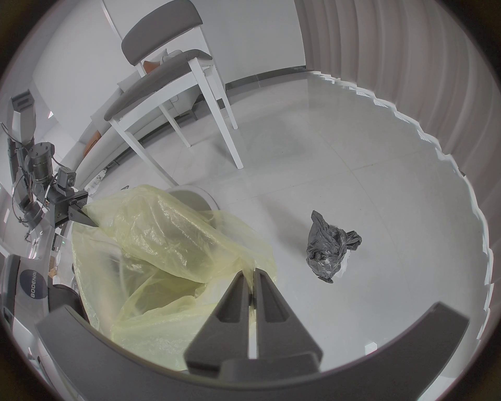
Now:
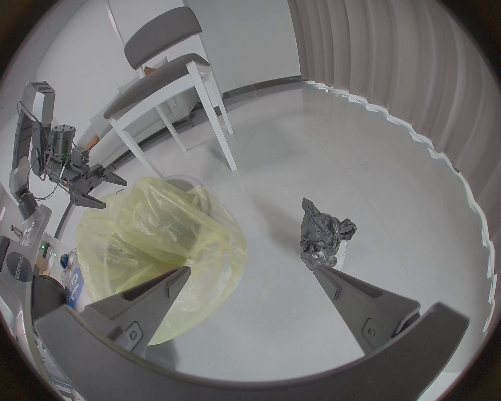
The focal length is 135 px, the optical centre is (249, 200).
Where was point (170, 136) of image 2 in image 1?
[172, 130]
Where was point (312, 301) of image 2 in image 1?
[316, 301]
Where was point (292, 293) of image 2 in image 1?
[297, 293]
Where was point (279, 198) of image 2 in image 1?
[286, 199]
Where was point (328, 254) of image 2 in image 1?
[333, 262]
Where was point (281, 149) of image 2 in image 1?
[287, 146]
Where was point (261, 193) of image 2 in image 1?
[268, 193]
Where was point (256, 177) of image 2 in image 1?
[262, 177]
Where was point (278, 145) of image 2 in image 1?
[284, 141]
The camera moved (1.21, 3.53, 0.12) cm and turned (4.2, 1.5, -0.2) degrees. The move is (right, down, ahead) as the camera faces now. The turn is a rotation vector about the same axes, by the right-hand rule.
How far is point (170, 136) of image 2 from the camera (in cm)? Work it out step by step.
In image 1: (172, 130)
Lens distortion: too large to triangulate
Depth by eye ~ 120.4 cm
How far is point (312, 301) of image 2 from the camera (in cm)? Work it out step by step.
In image 1: (316, 301)
Lens distortion: too large to triangulate
Depth by eye ~ 24.2 cm
